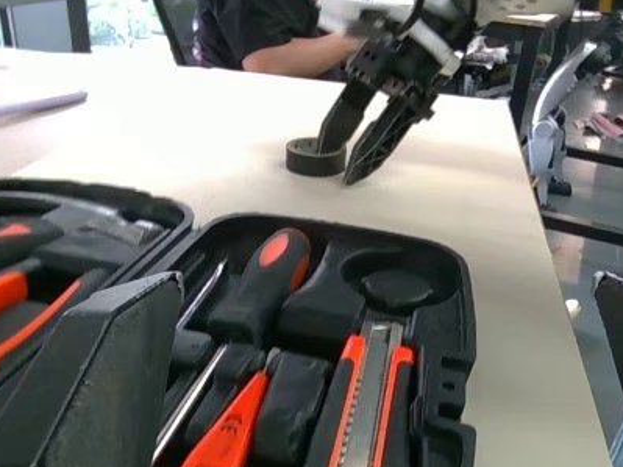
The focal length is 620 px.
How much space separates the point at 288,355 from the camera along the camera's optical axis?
24.0cm

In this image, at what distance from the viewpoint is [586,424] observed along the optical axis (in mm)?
239

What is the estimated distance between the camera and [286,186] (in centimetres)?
43.1

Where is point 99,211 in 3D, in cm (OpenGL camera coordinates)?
(-11.3, 1.1, -33.5)

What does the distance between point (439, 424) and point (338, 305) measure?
0.081 metres

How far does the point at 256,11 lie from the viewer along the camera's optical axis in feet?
3.835

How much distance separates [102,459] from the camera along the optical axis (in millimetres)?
69

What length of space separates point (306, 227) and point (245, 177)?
5.18 inches

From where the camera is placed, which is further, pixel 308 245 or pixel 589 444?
pixel 308 245

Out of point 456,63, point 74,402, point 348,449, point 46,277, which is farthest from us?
point 456,63

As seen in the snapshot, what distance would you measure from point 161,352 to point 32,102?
1.778 ft

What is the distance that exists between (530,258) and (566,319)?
6.6cm

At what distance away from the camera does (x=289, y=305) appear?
27.0 cm

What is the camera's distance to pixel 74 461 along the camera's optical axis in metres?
0.063

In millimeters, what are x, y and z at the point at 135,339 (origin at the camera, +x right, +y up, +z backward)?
(-23, -14, -82)

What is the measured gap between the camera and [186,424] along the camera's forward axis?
0.695ft

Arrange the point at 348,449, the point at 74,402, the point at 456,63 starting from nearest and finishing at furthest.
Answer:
the point at 74,402 → the point at 348,449 → the point at 456,63

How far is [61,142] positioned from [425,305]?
13.45 inches

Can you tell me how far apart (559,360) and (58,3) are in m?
1.225

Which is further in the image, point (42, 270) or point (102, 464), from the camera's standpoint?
point (42, 270)

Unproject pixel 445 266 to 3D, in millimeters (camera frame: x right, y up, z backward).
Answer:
(68, -17, -309)

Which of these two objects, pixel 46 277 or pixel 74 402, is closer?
pixel 74 402

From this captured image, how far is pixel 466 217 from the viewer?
1.368ft
